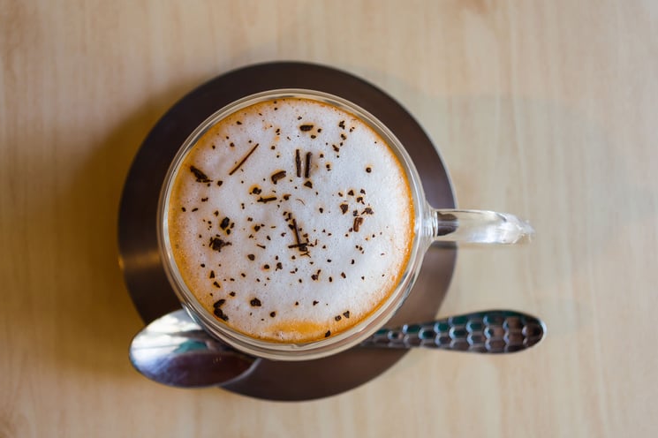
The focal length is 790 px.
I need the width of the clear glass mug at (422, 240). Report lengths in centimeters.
8.9 cm
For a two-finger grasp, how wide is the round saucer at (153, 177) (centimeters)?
13.1 cm
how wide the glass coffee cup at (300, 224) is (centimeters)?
9.0 cm
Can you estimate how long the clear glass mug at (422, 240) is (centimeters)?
12.8 cm
